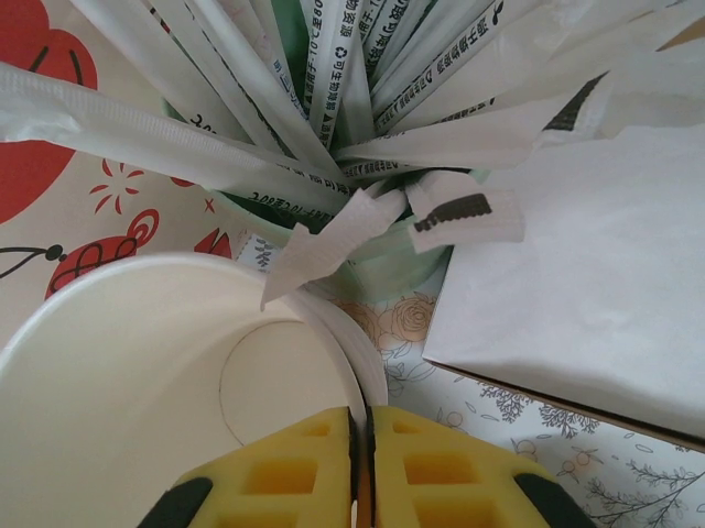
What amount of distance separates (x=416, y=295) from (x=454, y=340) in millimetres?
64

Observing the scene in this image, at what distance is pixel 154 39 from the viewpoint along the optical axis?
4.26 inches

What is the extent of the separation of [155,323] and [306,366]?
0.055 meters

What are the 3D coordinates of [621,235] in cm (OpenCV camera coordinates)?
(13.8, -1.4, 22.1)

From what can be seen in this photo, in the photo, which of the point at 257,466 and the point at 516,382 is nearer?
the point at 257,466

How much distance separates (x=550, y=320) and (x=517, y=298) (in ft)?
0.067

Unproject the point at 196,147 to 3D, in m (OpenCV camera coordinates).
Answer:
(-0.040, -0.029, 0.109)

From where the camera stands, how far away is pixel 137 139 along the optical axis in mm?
95

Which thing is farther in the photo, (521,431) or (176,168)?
(521,431)

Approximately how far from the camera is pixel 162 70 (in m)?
0.114

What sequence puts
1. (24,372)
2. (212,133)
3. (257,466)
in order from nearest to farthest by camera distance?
(257,466) < (24,372) < (212,133)

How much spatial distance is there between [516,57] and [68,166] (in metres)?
0.120

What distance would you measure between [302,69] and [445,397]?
0.189 m

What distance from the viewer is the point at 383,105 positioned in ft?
0.572

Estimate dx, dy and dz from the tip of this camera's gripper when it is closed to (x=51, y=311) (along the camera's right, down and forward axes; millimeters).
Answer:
(-68, -25, 0)

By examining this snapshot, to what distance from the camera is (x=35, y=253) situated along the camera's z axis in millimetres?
125

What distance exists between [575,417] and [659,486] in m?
0.054

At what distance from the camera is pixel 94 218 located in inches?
5.47

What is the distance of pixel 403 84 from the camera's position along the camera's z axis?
161 mm

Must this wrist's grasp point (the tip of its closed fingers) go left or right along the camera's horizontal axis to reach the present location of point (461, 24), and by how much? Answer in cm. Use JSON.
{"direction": "right", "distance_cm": 3.0}

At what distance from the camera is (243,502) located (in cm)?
5.8

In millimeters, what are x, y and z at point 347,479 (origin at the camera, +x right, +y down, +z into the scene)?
(-1, 32, 63)

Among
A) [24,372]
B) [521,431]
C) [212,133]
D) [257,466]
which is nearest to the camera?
[257,466]

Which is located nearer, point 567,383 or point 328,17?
point 328,17

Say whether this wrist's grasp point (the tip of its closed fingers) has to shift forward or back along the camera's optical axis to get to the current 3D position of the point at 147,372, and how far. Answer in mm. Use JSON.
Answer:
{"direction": "forward", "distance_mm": 34}

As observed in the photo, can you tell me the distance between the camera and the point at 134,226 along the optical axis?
6.26 inches

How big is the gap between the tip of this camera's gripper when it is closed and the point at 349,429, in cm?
1.5
